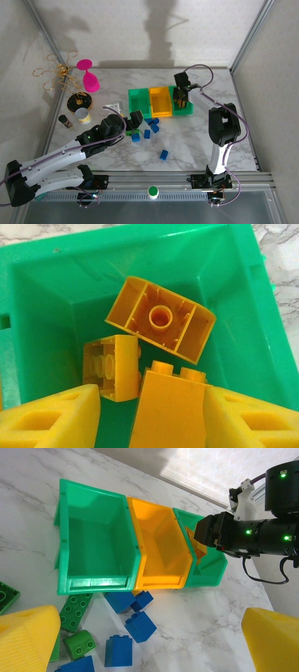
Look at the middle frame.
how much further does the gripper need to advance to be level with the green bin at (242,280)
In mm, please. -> 36 mm forward.
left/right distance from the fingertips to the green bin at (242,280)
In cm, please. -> My estimate is 4.1 cm right.
